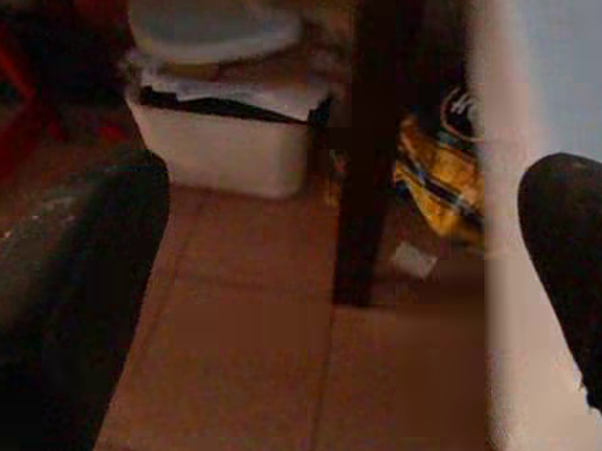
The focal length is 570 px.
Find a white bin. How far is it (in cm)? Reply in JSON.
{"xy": [253, 157], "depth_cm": 92.8}
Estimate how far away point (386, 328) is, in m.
0.825
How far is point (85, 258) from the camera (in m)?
0.067
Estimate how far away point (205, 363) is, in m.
0.787
